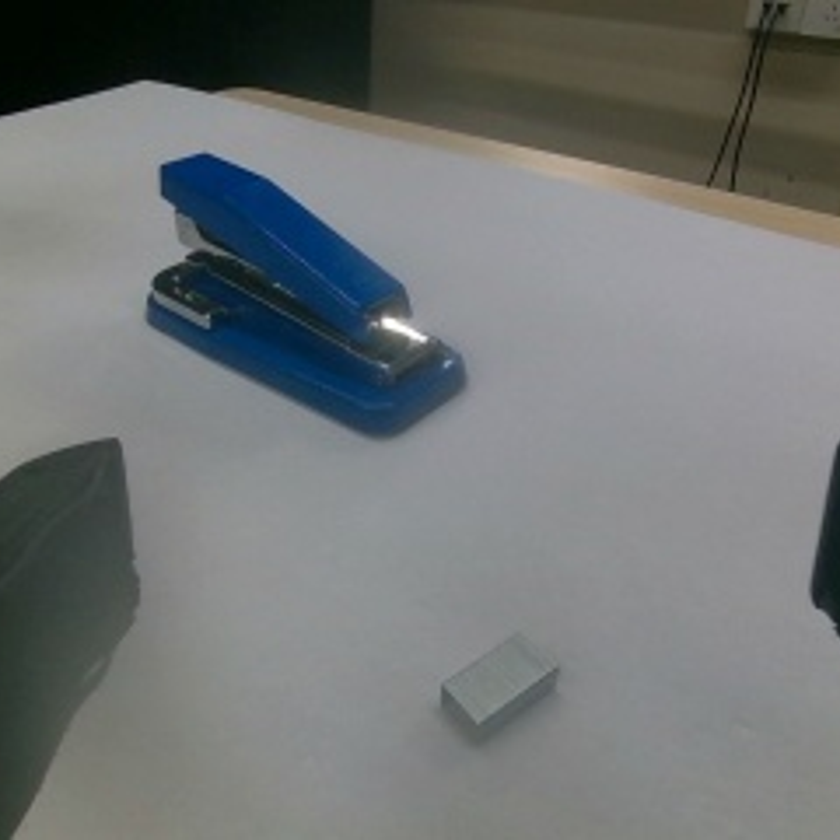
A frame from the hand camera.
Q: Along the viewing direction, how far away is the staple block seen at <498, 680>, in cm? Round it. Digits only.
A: 17
